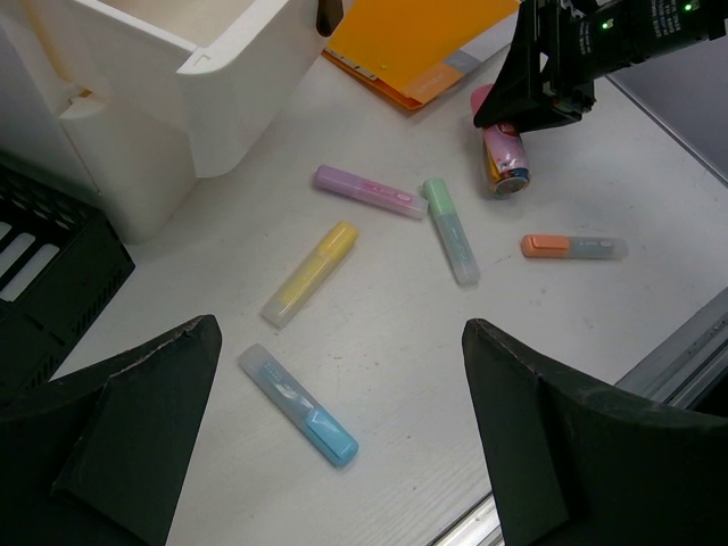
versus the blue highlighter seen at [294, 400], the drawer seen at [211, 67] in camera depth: closer
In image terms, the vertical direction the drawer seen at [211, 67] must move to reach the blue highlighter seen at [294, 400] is down.
